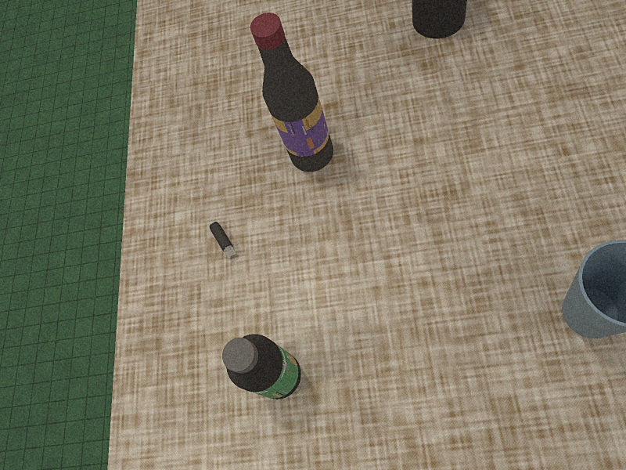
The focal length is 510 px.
depth of the plug near (223, 240) relative to the bottle near (261, 366), how much more
A rough figure will do.
Answer:
7 in
Any idea how far the cup near (600, 291) is from the bottle near (261, 366)? A rough figure will do.
Answer:
15 in
Work out how far the plug near (223, 240) is from pixel (282, 393). A rough figure will do.
Answer:
8 in
the depth at pixel (480, 350)? A rough figure will do.
Answer:
22 in
